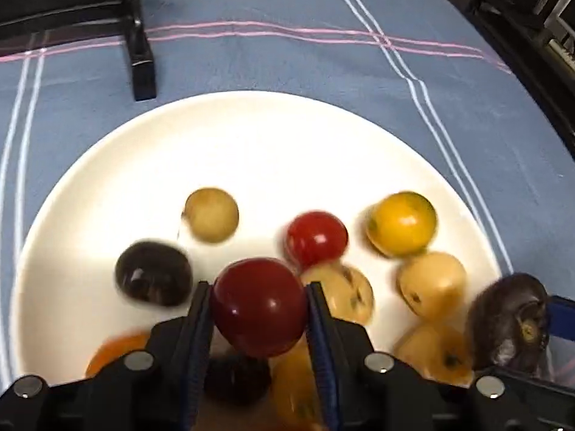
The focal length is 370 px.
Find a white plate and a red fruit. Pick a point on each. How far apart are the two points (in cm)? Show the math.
White plate: at (286, 157), depth ≈ 22.4 cm
Red fruit: at (258, 308), depth ≈ 10.5 cm
Difference in the image plane ≈ 5.8 cm
Depth difference = 22.4 − 10.5 = 11.9 cm
Distance = √(difference in the image plane² + depth difference²) = √(5.8² + 11.9²) = 13.2 cm
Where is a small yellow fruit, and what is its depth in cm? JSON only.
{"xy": [401, 225], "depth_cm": 18.9}
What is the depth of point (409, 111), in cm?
27.9
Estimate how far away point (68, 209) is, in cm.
16.2
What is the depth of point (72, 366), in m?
0.139
